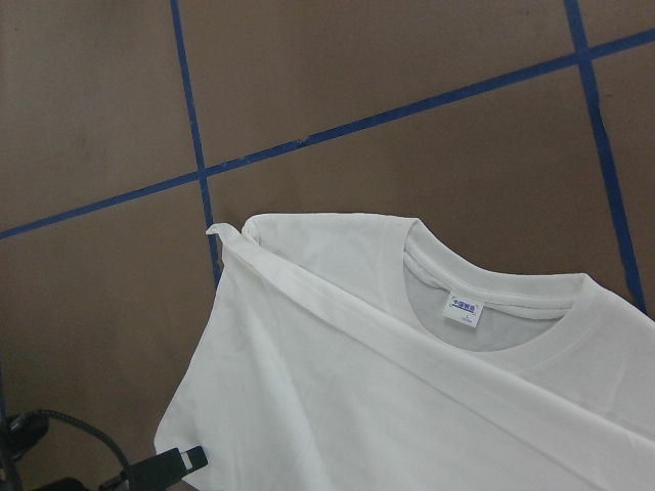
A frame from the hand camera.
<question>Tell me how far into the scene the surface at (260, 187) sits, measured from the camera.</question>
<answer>Its depth is about 50.9 centimeters.</answer>
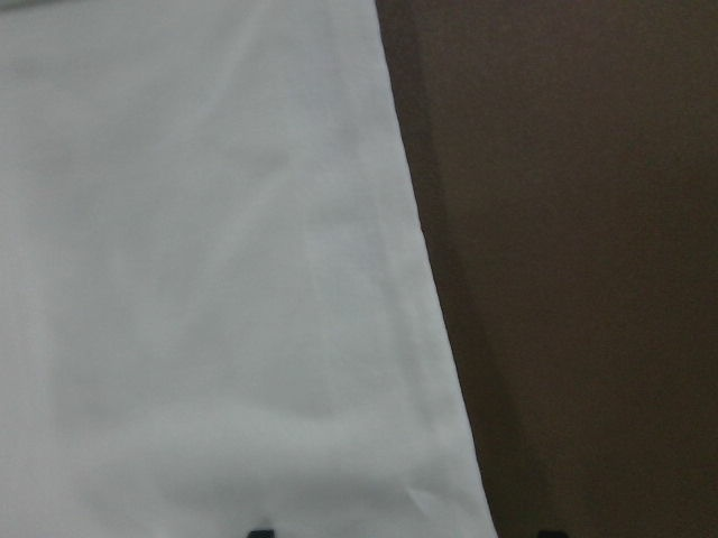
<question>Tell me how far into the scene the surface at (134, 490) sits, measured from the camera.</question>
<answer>Its depth is about 16.6 centimeters.</answer>
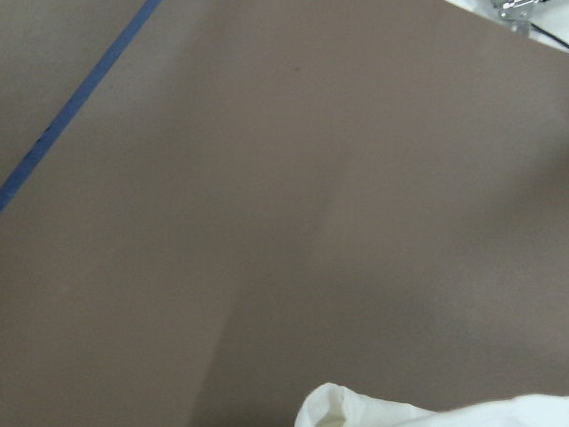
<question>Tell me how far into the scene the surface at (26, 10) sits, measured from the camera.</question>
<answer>Its depth is about 32.2 centimeters.</answer>
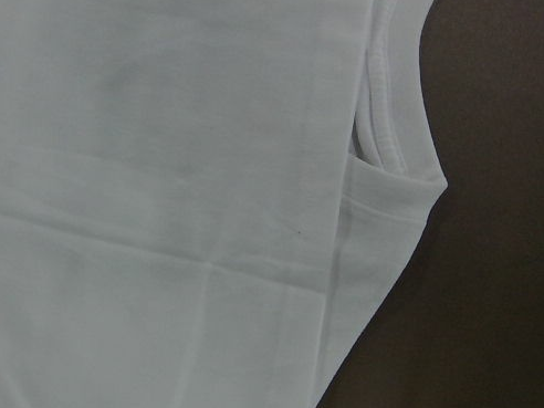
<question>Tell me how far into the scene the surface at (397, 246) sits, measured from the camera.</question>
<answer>Its depth is about 26.2 centimeters.</answer>
